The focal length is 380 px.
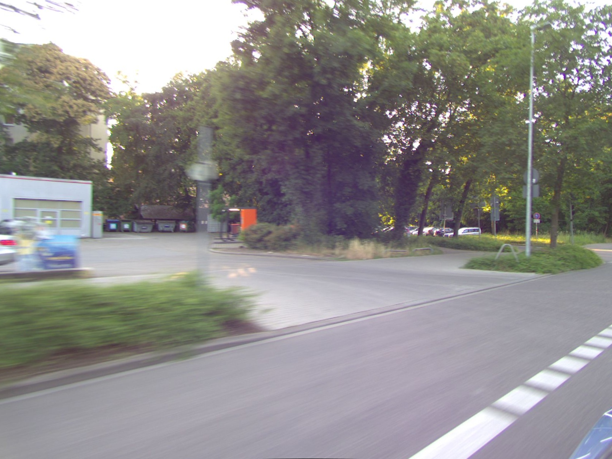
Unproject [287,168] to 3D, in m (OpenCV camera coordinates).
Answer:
(-0.86, -2.78, 17.84)

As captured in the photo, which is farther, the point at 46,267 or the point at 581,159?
the point at 581,159

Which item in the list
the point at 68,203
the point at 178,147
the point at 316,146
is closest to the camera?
the point at 316,146

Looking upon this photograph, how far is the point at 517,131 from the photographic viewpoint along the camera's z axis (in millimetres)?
14250

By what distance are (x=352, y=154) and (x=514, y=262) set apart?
35.0ft

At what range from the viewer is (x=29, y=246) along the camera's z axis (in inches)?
361

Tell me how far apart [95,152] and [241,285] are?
173 ft

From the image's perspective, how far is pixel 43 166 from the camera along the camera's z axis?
39.0 m

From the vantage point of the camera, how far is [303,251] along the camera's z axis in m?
17.0

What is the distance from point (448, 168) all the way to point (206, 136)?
17.8 metres

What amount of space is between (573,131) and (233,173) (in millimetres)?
24217

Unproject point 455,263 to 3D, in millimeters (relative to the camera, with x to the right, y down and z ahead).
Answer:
(5666, 1238, 14295)

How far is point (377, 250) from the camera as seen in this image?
54.4 feet

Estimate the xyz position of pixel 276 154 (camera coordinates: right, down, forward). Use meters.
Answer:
(-1.37, -3.33, 17.53)

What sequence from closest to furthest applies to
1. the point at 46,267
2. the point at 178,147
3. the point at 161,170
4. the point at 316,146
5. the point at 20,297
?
the point at 20,297 → the point at 46,267 → the point at 316,146 → the point at 161,170 → the point at 178,147

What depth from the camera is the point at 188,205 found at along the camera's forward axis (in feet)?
163

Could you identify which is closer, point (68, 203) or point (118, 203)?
point (68, 203)

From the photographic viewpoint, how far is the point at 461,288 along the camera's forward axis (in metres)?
9.06

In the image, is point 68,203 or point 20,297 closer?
point 20,297

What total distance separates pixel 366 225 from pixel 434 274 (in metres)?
10.6

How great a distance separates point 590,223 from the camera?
156 ft

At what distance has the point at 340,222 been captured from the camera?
20.1 meters

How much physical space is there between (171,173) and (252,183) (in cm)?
1614
